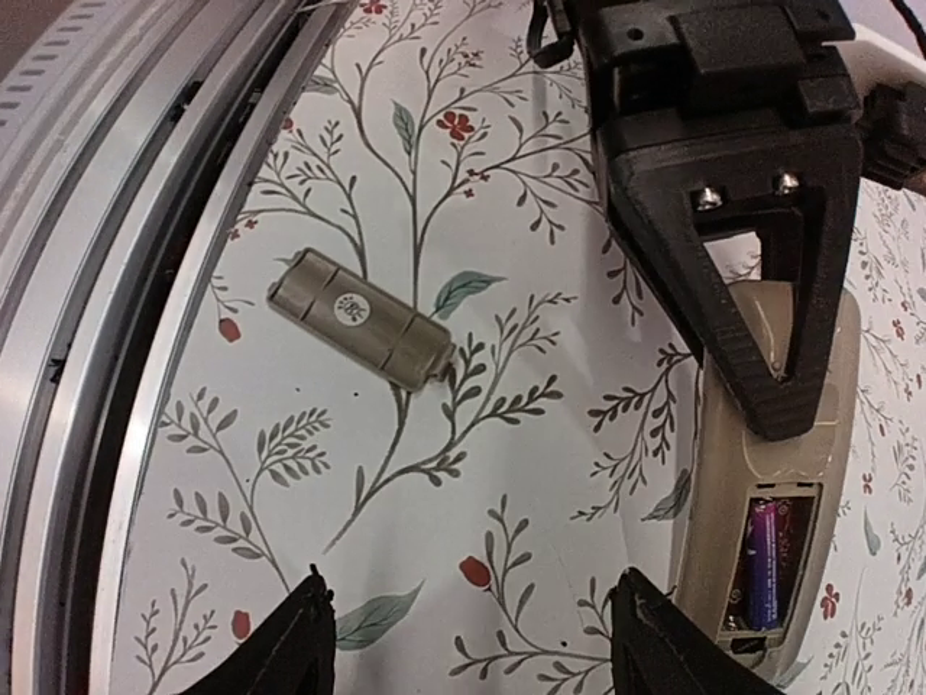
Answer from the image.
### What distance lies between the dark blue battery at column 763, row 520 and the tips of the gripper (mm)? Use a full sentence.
The distance from the fingertips to the dark blue battery at column 763, row 520 is 84 millimeters.

